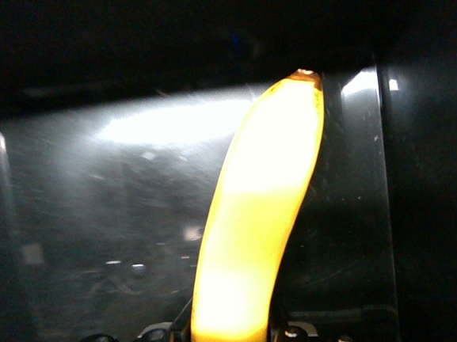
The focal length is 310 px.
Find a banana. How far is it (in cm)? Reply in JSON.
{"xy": [268, 166], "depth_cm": 11.2}
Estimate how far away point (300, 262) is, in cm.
18.0
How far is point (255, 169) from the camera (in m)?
0.112
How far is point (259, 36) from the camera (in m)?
0.147
